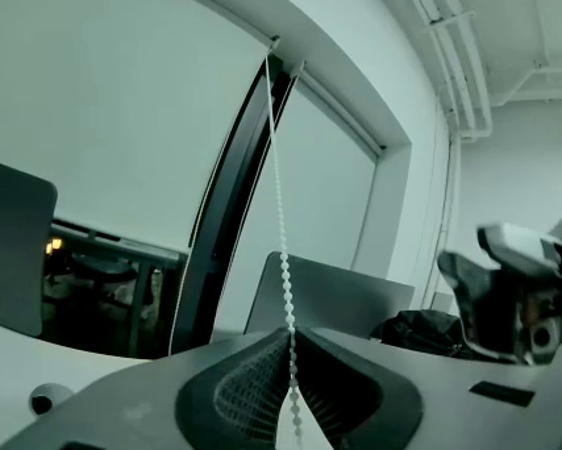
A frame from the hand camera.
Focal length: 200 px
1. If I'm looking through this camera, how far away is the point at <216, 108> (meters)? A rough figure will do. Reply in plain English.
The point at <216, 108> sits 0.53 metres from the camera.
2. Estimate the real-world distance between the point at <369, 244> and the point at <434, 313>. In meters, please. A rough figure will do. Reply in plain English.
The point at <434, 313> lies at a distance from the point at <369, 244> of about 0.53 metres.
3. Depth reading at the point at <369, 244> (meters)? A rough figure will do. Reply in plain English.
From where the picture was taken, the point at <369, 244> is about 1.01 metres away.
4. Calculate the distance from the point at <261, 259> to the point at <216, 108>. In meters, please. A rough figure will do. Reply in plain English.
The distance separating the point at <261, 259> and the point at <216, 108> is roughly 0.52 metres.
